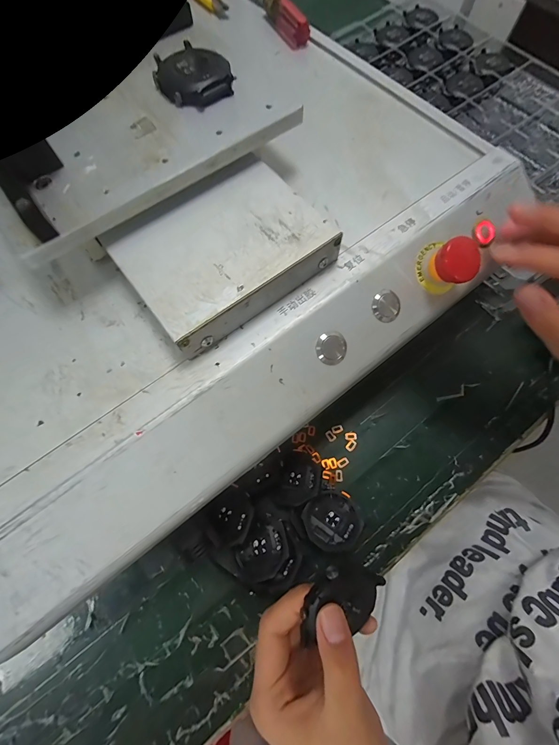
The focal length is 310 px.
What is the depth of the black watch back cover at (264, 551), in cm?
25.8
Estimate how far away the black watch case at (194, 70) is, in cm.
20.5
